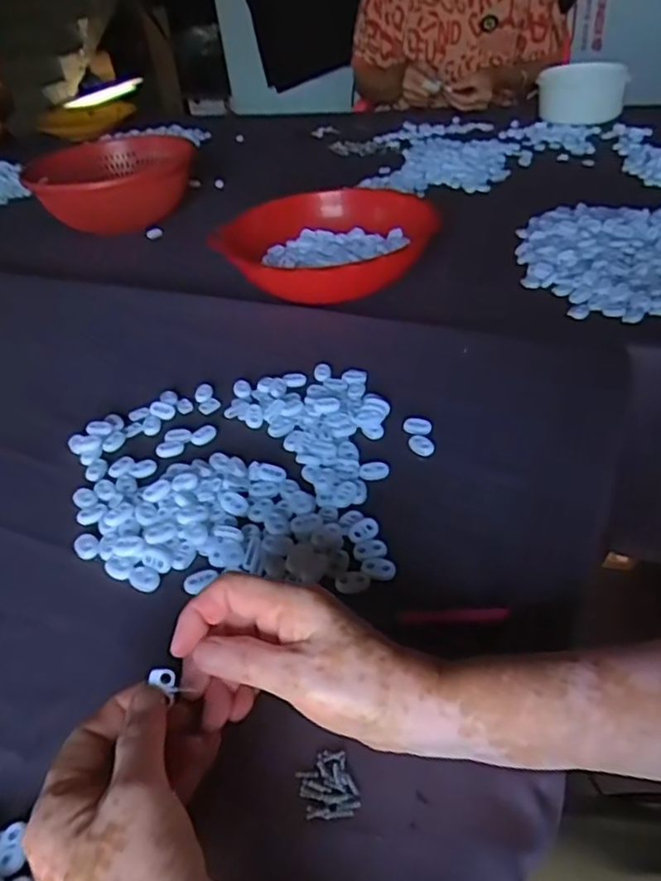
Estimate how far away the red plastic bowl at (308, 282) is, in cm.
75.2
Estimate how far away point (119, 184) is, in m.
0.970
